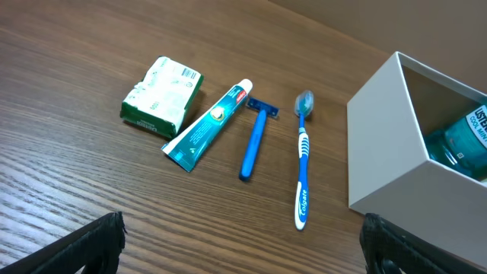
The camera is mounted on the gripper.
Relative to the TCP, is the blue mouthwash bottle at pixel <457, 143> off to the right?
yes

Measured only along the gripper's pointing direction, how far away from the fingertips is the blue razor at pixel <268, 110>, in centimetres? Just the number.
22.3

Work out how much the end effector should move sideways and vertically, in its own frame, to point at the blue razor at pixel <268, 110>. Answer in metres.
right by 0.030, down by 0.034

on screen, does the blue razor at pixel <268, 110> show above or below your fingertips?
above

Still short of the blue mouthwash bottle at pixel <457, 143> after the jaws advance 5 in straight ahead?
yes

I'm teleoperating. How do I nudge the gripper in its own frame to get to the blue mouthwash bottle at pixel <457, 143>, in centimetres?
right by 28.1, down by 7.6, forward by 21.5

